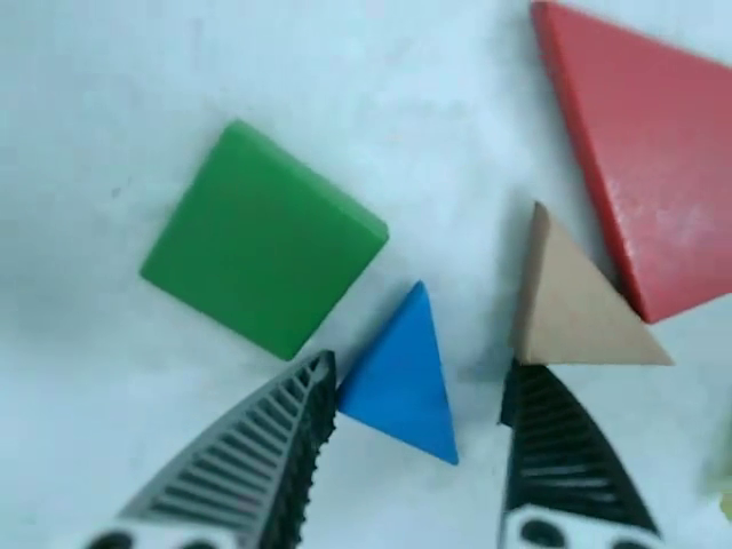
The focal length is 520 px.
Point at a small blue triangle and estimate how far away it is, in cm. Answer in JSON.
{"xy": [399, 376], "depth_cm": 11.8}
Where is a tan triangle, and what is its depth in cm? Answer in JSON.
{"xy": [573, 309], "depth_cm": 11.0}
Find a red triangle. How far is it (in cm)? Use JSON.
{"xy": [652, 170], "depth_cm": 10.1}
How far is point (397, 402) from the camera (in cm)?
12.0
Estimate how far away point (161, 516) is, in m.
0.079
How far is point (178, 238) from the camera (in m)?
0.104
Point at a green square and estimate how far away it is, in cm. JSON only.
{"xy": [263, 239], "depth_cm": 10.4}
